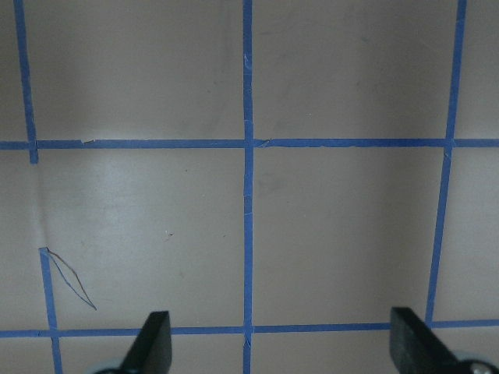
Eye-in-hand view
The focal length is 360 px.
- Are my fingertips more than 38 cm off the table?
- No
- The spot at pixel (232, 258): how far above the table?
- Around 0.0 cm
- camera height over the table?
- Around 42.1 cm
